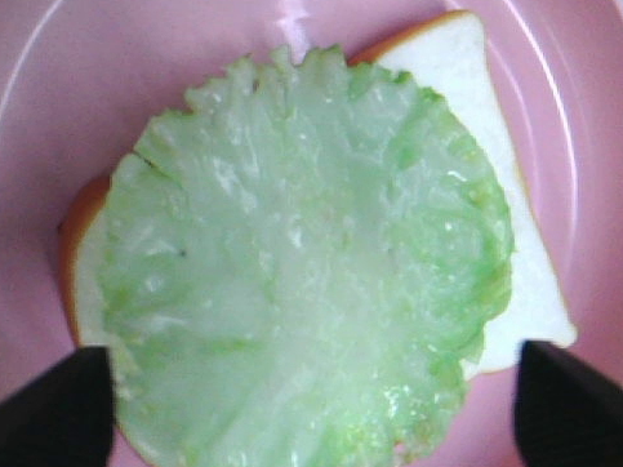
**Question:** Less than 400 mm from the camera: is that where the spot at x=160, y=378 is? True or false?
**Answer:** True

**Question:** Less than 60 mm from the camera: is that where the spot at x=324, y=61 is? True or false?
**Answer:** False

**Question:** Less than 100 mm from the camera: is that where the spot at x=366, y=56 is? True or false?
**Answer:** False

